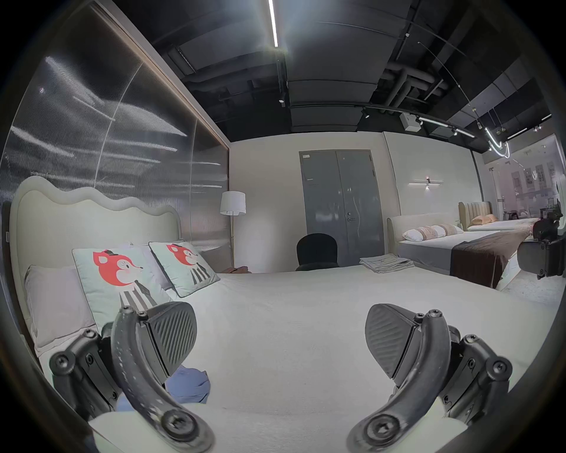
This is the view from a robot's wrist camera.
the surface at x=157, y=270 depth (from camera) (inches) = 31.9
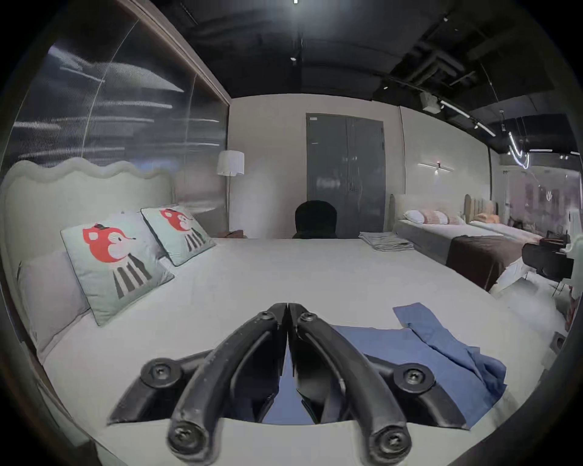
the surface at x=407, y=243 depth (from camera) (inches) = 39.9
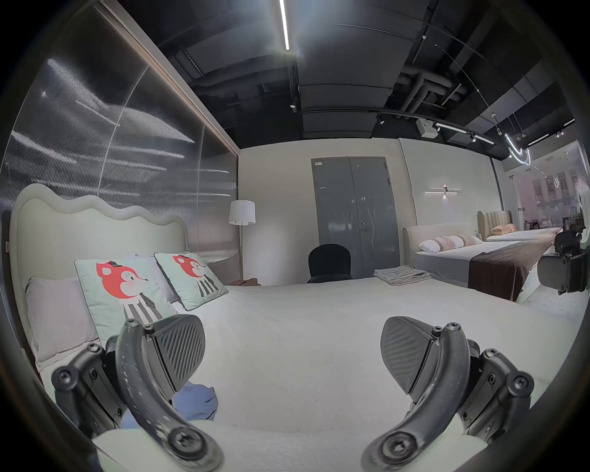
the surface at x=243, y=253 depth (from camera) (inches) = 112.8
